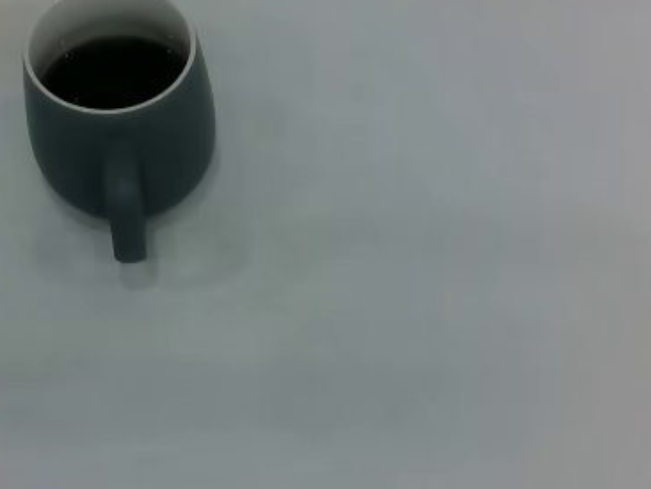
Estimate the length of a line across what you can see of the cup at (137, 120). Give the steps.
Actual size ≈ 8.9 cm
Edges: (31, 136), (213, 110)
Size in pixels = sqrt((213 - 31)^2 + (136 - 110)^2) = 184 px
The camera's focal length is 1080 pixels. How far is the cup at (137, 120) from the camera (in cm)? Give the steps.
Depth = focal length * actual size / size in pixels = 1080 * 8.9 / 184 = 52.2 cm
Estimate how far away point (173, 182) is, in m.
0.534
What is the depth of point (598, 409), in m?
0.497
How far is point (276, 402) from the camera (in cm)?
50.1
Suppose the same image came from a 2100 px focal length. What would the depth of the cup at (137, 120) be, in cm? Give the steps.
Depth = focal length * actual size / size in pixels = 2100 * 8.9 / 184 = 101.6 cm
